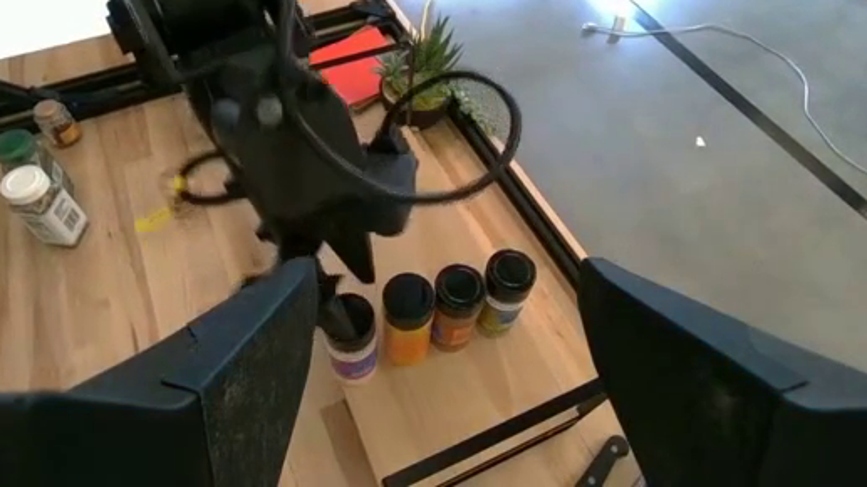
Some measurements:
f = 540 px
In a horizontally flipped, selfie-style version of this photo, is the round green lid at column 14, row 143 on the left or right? right
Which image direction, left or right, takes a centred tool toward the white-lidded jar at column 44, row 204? left
